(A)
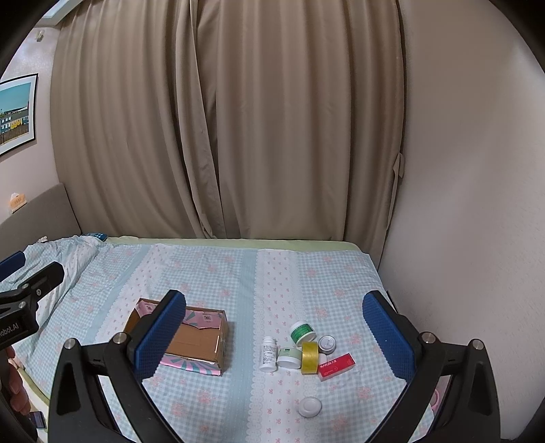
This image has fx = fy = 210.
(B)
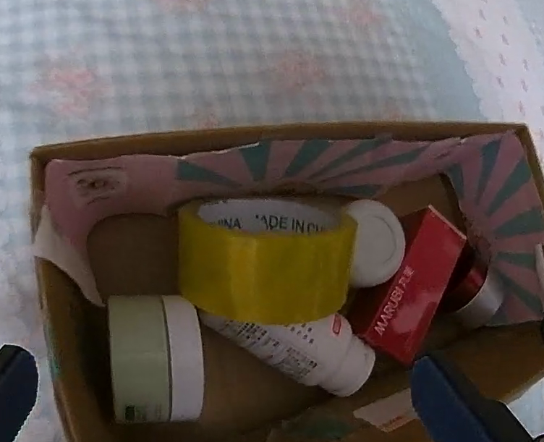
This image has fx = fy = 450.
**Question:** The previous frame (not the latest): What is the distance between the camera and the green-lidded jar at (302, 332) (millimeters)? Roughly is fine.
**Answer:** Around 554 millimetres.

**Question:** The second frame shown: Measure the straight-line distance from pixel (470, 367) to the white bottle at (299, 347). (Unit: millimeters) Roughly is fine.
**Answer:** Somewhere around 131 millimetres.

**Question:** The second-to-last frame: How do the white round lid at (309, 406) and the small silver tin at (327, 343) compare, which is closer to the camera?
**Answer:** The closer one is the white round lid.

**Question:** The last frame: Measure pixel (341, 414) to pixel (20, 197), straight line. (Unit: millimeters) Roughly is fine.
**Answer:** About 235 millimetres apart.

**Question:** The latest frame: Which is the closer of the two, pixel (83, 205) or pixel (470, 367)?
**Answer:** Pixel (83, 205) is the nearer one.

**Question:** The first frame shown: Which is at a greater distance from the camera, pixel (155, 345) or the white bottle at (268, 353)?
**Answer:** It's the white bottle at (268, 353).

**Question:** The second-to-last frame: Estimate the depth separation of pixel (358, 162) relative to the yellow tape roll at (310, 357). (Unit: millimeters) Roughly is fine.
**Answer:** 425 millimetres more distance.

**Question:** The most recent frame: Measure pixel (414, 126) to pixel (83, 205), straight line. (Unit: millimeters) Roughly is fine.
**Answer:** Looks like 184 millimetres.

